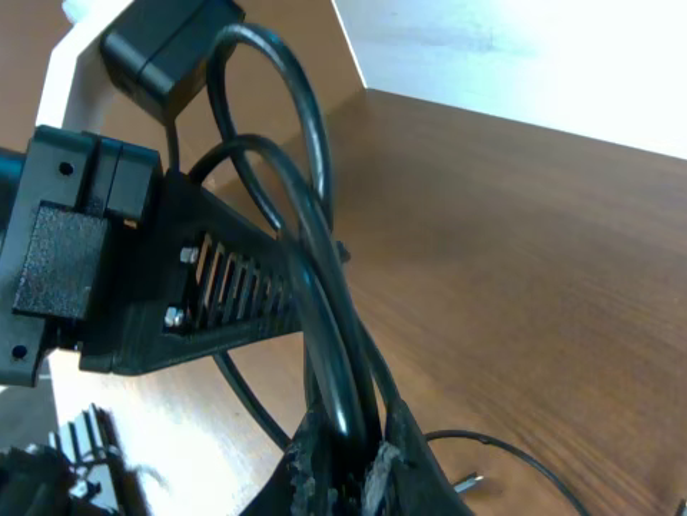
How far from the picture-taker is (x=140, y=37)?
14.8 centimetres

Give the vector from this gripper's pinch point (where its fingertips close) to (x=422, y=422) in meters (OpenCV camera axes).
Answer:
(0.072, 0.124, 0.352)

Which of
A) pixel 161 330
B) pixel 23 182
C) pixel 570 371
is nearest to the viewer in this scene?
pixel 23 182

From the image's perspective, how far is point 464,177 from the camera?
2.287 feet

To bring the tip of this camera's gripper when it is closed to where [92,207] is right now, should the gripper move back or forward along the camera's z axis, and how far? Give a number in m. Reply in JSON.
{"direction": "forward", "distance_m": 0.028}

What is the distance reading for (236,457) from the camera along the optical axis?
50.0 cm

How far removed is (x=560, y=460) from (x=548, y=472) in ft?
0.049

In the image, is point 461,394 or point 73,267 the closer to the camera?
point 73,267

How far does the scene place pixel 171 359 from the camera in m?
0.154

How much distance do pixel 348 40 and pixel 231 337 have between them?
3.203 ft

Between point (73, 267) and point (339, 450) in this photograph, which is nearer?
point (339, 450)

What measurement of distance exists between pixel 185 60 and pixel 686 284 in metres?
0.494

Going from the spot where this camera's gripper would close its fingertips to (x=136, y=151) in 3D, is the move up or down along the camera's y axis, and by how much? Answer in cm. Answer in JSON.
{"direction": "up", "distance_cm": 6.3}

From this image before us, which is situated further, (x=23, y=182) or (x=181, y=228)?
(x=181, y=228)

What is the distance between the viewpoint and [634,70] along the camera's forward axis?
53.9 cm

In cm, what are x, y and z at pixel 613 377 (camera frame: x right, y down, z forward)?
(24.4, 10.8, 40.5)

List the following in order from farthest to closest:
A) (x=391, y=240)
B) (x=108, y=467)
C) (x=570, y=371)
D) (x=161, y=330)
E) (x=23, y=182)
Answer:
(x=391, y=240) > (x=108, y=467) > (x=570, y=371) > (x=161, y=330) > (x=23, y=182)

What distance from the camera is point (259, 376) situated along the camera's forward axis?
569 mm

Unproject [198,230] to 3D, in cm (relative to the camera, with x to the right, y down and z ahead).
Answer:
(-4.7, -0.9, 15.6)

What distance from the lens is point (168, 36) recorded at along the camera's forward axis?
0.151 metres

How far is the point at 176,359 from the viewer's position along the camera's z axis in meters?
0.155

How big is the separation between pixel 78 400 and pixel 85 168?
0.663m

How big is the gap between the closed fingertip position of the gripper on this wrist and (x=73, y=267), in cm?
8.4

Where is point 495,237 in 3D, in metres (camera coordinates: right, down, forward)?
(0.196, -0.027, 0.584)

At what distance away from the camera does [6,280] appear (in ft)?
0.380

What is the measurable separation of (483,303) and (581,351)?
0.118 meters

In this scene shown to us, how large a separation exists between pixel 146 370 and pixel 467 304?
1.400ft
